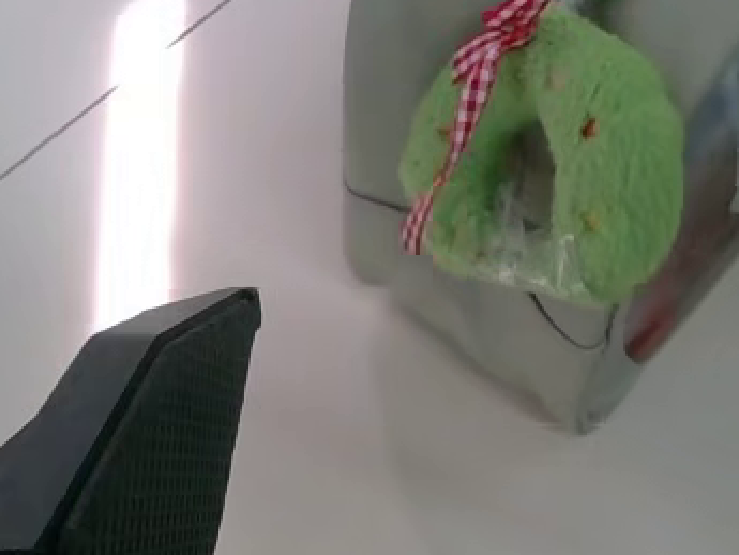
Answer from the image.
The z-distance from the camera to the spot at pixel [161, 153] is 34.1 centimeters.
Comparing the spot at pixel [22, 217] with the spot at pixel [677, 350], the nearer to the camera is the spot at pixel [677, 350].
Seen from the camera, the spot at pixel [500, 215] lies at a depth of 17.7 centimeters.
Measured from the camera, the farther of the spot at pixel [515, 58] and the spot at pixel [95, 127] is the spot at pixel [95, 127].
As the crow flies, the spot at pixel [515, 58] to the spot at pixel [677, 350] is 14.7 centimeters.
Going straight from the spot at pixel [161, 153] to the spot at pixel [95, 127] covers 3.3 centimeters.
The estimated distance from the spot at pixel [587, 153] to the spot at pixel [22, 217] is 24.7 centimeters.
